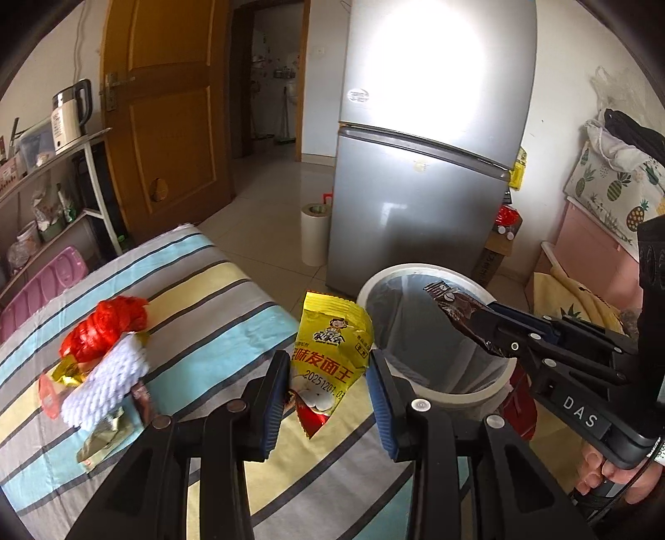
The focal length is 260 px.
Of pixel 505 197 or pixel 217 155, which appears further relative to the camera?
pixel 217 155

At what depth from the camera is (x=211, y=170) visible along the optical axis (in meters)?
1.28

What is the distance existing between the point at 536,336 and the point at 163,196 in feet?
4.63

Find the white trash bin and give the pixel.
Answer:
(432, 395)

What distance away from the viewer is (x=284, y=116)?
2990 mm

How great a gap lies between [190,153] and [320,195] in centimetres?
94.6

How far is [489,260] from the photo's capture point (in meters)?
0.97

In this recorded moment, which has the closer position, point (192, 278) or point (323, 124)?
point (192, 278)

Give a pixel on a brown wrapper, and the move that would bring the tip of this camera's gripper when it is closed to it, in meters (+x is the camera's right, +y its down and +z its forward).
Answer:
(457, 312), offset (0.088, -0.020, 0.028)

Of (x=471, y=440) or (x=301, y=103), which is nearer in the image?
(x=471, y=440)

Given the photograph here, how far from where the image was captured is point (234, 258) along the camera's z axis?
1134 mm

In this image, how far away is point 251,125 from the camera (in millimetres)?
2419

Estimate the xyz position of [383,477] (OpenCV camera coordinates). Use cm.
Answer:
(3.9, 13.5, 14.6)

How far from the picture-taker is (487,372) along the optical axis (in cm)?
30.6

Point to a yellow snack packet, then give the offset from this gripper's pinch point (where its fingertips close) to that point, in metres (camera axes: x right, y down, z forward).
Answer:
(331, 353), offset (0.001, -0.008, -0.025)

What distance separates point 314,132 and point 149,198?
1.77m

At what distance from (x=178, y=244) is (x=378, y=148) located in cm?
52.3

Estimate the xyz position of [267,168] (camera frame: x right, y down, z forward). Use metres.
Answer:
(-0.589, -1.165, 2.188)

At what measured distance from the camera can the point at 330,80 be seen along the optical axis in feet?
5.66

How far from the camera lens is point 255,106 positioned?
2.44m
